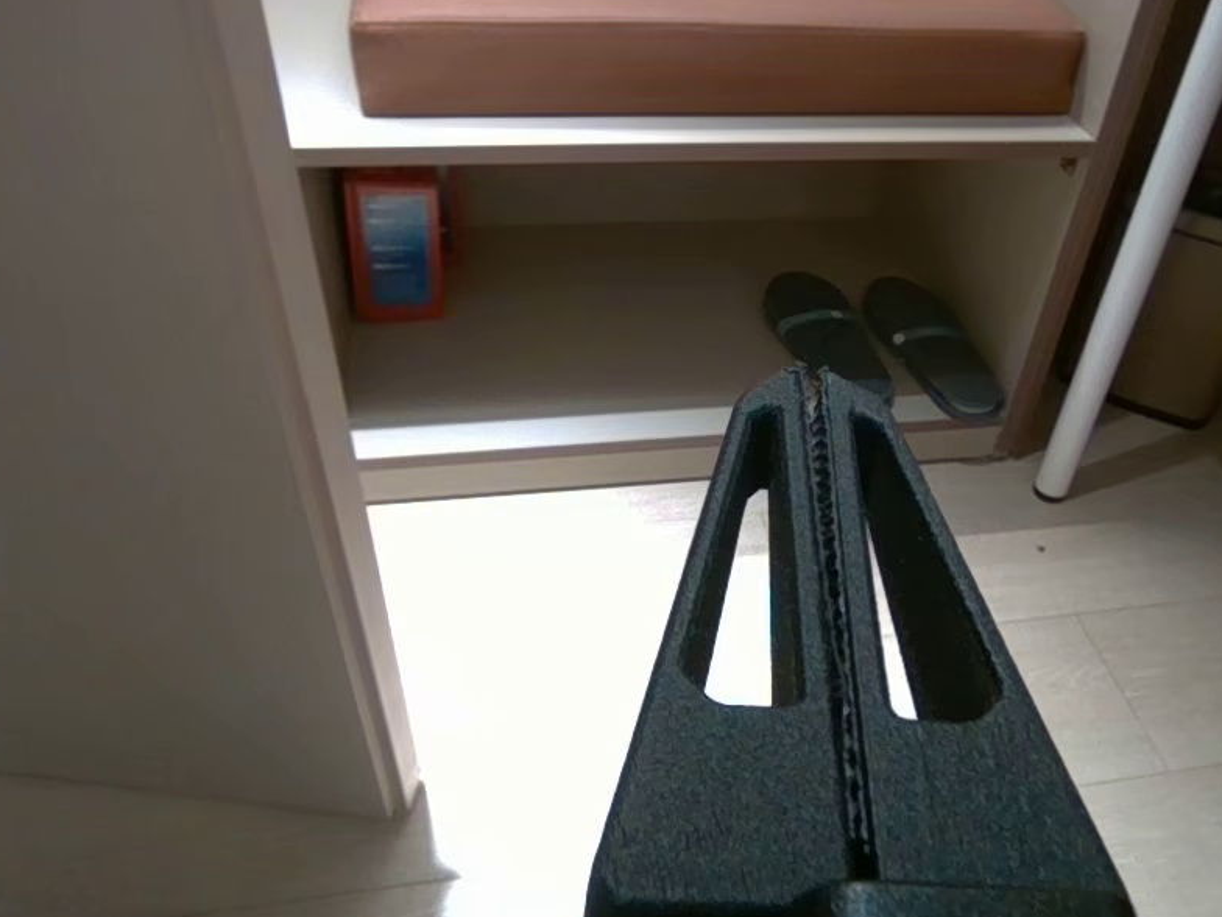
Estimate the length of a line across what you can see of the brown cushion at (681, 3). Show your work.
Physical span ≈ 69.2 cm
Endpoints: (354, 3), (1056, 3)
Span in pixels = 1056 - 354 = 702 px
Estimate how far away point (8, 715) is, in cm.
78.3
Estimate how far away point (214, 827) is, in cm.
85.2
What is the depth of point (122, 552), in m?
0.655
